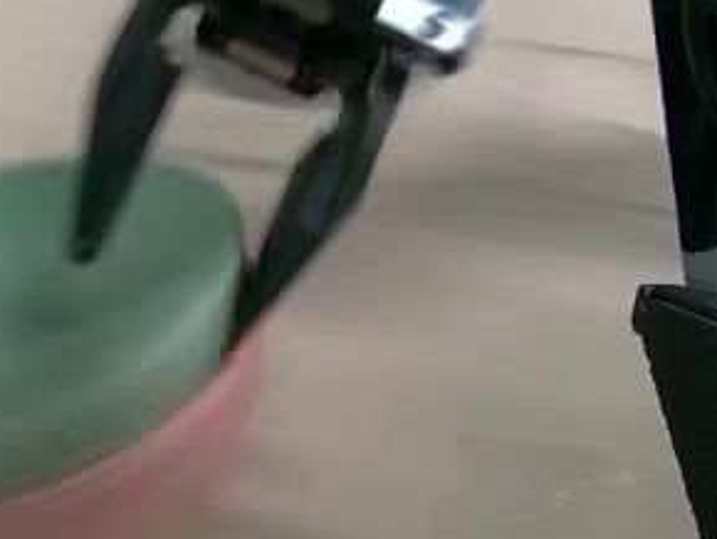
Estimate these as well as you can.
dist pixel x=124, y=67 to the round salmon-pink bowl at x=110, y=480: 9.2cm.
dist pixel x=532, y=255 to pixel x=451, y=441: 9.5cm.
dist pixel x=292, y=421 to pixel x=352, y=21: 13.1cm.
